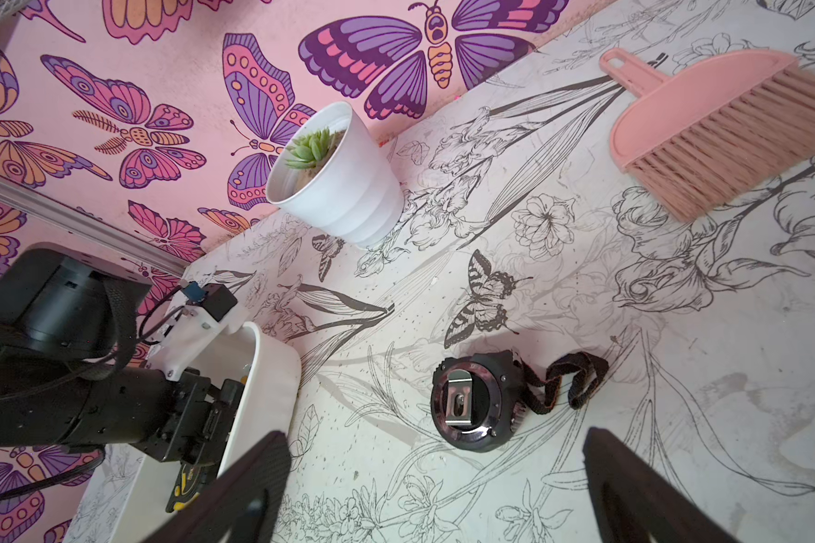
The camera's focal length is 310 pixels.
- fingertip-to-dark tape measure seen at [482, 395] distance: 0.115 metres
